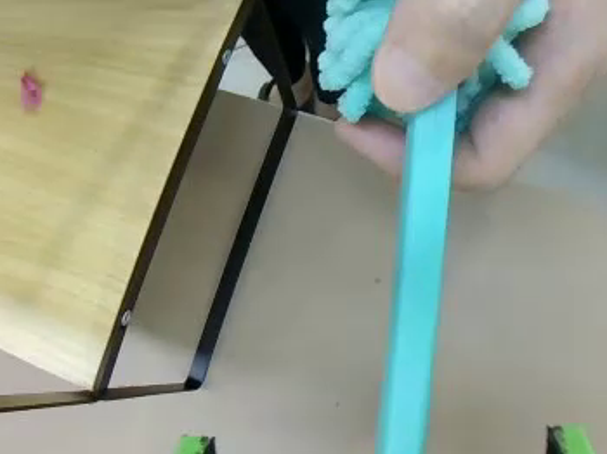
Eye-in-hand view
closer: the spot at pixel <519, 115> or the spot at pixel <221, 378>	The spot at pixel <519, 115>.
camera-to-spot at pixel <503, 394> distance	39 cm.
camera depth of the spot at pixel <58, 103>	29 cm.
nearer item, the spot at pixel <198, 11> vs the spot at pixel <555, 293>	The spot at pixel <198, 11>.
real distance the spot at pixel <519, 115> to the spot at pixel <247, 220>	29 cm.
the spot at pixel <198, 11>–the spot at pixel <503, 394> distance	30 cm.
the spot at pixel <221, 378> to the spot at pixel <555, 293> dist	23 cm.
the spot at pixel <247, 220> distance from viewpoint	43 cm.
